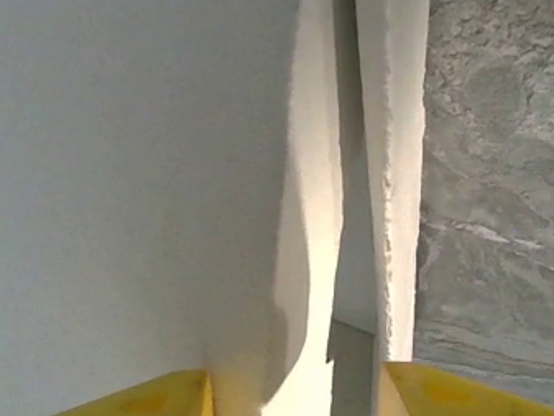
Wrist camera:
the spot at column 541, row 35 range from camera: 95 mm
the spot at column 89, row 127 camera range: 90 mm
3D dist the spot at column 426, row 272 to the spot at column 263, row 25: 95 mm
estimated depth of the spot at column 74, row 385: 114 mm
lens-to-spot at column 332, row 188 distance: 89 mm
